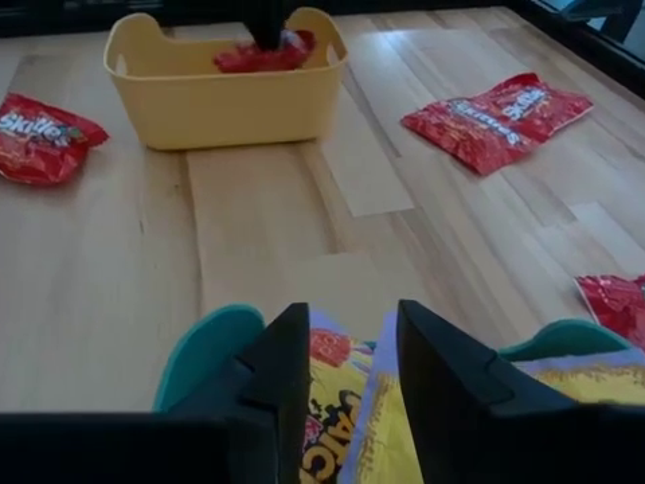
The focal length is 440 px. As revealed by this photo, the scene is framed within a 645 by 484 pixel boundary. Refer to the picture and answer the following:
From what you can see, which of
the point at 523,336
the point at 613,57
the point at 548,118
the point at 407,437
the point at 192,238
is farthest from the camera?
the point at 613,57

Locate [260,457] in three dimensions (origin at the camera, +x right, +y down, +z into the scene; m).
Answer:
(-0.007, 0.026, 0.051)

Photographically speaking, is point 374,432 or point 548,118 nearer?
point 374,432

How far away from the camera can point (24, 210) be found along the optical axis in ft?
0.821

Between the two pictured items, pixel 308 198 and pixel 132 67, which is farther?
pixel 132 67

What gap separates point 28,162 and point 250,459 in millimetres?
283

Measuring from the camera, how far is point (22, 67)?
36.6 cm

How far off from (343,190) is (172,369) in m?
0.177

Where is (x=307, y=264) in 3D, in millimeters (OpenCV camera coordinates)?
(-9, 12, 238)

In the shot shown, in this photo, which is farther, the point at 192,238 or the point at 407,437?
the point at 192,238

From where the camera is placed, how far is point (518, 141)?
32.1 cm

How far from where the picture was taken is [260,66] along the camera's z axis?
0.286 metres

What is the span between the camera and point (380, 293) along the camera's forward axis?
228mm

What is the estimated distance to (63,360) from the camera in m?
0.190

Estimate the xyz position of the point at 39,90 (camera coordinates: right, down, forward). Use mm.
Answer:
(-230, -123, 342)

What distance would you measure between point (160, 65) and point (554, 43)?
391 millimetres

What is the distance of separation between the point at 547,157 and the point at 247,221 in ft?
0.719

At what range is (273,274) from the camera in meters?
0.231

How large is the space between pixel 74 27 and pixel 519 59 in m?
0.433

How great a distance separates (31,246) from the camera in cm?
23.2

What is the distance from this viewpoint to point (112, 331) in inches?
7.93

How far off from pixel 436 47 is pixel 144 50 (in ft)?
0.905

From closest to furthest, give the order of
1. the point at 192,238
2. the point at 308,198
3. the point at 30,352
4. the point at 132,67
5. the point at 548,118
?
1. the point at 30,352
2. the point at 192,238
3. the point at 308,198
4. the point at 132,67
5. the point at 548,118
